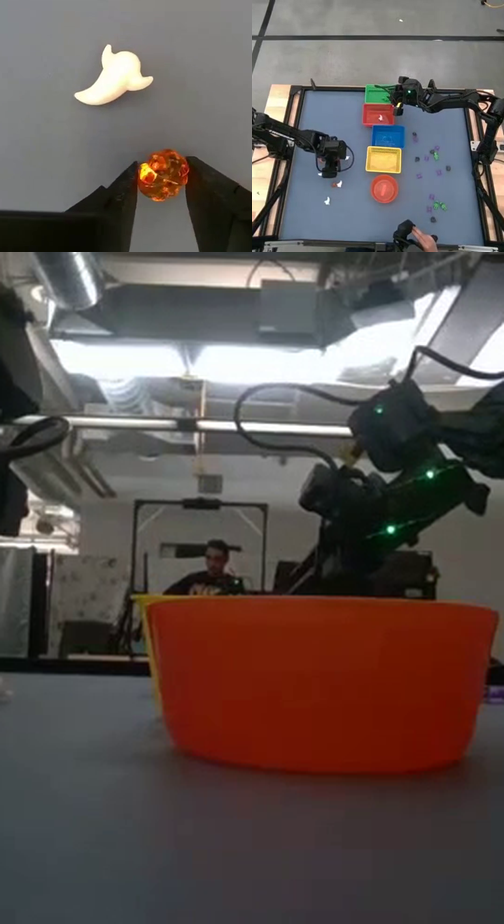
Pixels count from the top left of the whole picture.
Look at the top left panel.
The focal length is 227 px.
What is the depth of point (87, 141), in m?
0.107
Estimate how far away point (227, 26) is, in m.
0.104
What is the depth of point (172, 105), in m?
0.107
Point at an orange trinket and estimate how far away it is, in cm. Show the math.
Pixel: (162, 174)
Edges: (144, 194), (182, 156)
Apparent size = √((182 - 144)² + (194 - 156)²) = 54 px
True size ≈ 2.3 cm
Distance from the camera = focal length · true size / apparent size = 227 · 2.3 / 54 = 9.7 cm
